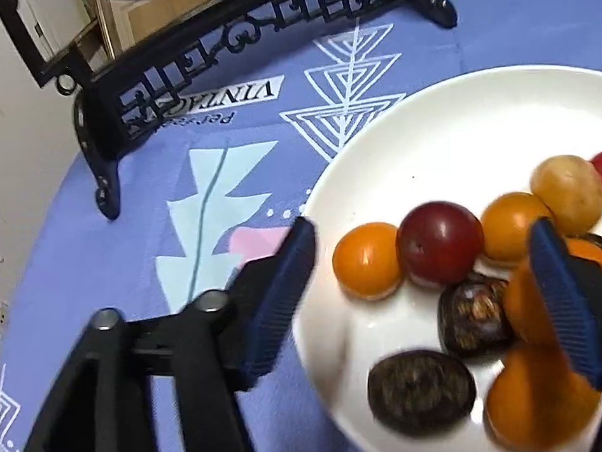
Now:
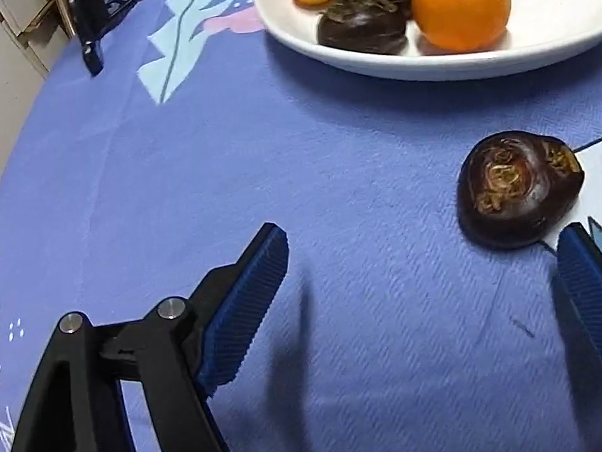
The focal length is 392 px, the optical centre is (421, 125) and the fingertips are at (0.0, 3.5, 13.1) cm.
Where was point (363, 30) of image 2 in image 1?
[424, 429]
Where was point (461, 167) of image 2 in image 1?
out of view
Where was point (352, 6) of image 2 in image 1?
[413, 396]
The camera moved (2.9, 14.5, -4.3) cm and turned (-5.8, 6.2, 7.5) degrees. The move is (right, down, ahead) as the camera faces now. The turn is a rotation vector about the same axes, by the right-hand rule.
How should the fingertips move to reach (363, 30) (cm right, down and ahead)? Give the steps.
Same point in image 1: (424, 429)
Lens distortion: too large to triangulate
Depth ≈ 17.3 cm
Right of the camera = (x − centre x) × depth ÷ focal length = (363 − 421) × 17.3 ÷ 392 = -2.6 cm
Down from the camera = (y − centre y) × depth ÷ focal length = (30 − 125) × 17.3 ÷ 392 = -4.2 cm
From the fingertips = (right, down, depth) − fingertips = (-2.6, -4.2, 17.3) − (0.0, 3.5, 13.1) = (-2.6, -7.7, 4.2) cm
Between the fingers? no
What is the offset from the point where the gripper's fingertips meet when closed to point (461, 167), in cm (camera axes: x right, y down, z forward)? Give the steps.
Same point in image 1: out of view, so can't triangulate
Depth ≈ 14.2 cm
Right of the camera = (x − centre x) × depth ÷ focal length = (461 − 421) × 14.2 ÷ 392 = 1.4 cm
Down from the camera = (y − centre y) × depth ÷ focal length = (167 − 125) × 14.2 ÷ 392 = 1.5 cm
From the fingertips = (right, down, depth) − fingertips = (1.4, 1.5, 14.2) − (0.0, 3.5, 13.1) = (1.4, -2.0, 1.1) cm
Between the fingers? no
